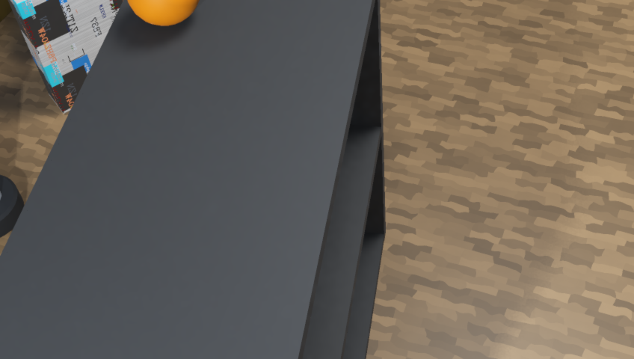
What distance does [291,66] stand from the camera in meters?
0.730

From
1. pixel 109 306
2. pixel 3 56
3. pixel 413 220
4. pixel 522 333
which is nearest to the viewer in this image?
pixel 109 306

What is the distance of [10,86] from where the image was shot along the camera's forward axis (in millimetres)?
1348

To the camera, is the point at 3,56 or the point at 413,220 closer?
the point at 413,220

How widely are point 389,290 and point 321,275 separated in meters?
0.250

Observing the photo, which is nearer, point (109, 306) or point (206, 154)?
point (109, 306)

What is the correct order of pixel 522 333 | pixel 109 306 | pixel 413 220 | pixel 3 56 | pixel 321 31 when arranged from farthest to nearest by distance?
1. pixel 3 56
2. pixel 413 220
3. pixel 522 333
4. pixel 321 31
5. pixel 109 306

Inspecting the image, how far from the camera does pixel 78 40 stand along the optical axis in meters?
1.234

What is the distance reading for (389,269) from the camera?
1.081 metres

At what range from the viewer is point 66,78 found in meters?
1.263

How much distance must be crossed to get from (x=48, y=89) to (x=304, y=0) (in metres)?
0.644

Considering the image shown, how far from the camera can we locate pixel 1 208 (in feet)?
3.760

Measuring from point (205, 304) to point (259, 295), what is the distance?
0.036 meters

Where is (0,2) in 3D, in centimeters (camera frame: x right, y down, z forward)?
(-52.0, -29.0, 143.7)

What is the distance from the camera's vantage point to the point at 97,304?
59.3cm

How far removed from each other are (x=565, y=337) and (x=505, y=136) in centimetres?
31.6

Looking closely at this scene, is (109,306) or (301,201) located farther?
(301,201)

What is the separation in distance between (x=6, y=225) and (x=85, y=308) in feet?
2.008

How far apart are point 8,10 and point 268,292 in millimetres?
1057

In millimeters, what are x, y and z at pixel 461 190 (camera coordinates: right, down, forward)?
(191, 14, 1152)

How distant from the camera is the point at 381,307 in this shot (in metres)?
1.047

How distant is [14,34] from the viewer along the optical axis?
1.428 metres

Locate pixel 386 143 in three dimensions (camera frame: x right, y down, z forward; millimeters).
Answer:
(97, -50, 1215)
